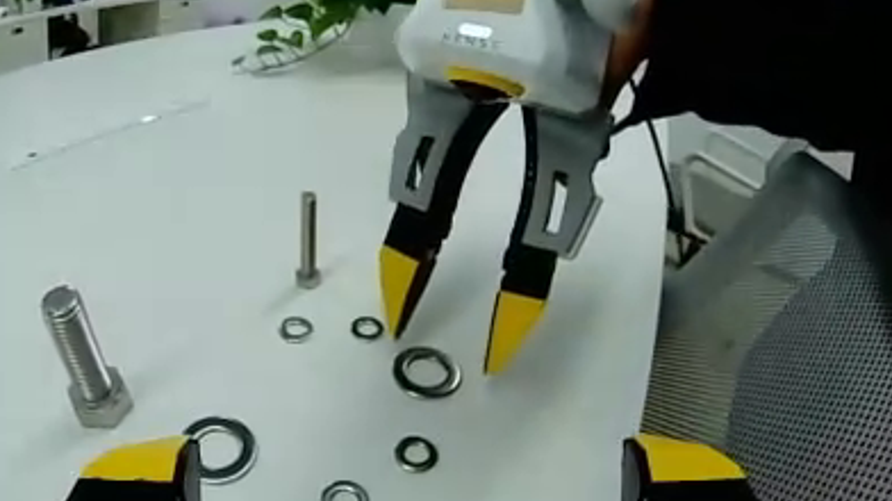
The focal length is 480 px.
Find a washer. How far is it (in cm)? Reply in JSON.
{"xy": [408, 356], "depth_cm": 25.3}
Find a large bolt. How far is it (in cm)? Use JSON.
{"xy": [101, 397], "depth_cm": 17.9}
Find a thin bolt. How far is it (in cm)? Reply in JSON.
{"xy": [308, 276], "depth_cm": 29.3}
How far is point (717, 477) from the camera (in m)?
0.078
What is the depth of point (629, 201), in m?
0.485
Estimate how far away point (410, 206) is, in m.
0.221
